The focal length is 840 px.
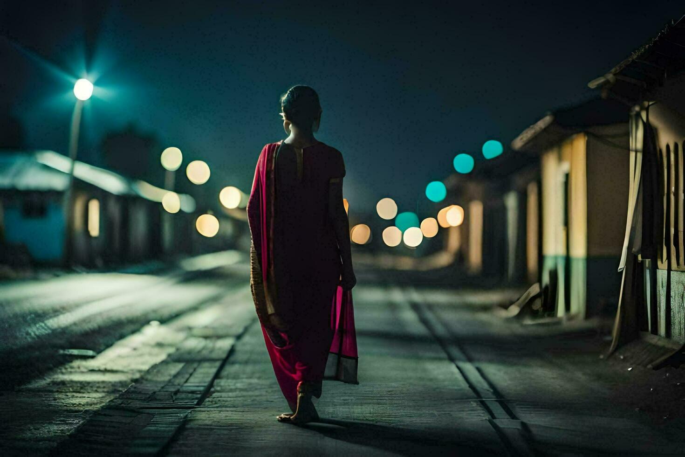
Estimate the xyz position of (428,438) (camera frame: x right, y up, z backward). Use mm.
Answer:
(537, -1320, -5301)

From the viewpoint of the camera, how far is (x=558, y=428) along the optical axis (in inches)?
224

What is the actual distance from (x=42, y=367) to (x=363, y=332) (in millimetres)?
4760

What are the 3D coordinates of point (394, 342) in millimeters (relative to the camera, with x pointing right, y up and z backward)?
(686, -1491, -11039)

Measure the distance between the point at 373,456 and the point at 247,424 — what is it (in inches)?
47.9

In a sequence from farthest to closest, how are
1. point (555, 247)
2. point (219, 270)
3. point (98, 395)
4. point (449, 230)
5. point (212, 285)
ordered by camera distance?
1. point (449, 230)
2. point (219, 270)
3. point (212, 285)
4. point (555, 247)
5. point (98, 395)

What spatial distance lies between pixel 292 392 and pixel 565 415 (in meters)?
2.06

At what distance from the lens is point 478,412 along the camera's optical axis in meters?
6.20

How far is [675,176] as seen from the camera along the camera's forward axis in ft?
29.2

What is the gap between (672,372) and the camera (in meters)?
7.95

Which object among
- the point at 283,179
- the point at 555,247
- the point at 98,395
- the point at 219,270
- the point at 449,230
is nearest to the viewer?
the point at 283,179

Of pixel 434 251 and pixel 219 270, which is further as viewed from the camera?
pixel 434 251

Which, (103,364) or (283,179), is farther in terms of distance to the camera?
(103,364)

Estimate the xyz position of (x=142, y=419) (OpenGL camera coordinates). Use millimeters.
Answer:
(-1423, -1359, -6008)

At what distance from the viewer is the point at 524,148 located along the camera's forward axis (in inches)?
692

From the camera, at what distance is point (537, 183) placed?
18.9 metres

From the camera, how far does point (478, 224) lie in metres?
35.3

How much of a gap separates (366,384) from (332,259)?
214 centimetres

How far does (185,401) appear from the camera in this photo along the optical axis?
677cm

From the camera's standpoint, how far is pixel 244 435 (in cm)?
539

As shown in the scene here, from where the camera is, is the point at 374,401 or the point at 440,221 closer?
the point at 374,401

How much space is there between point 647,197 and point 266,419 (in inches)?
201

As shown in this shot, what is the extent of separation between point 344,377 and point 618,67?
4968 mm
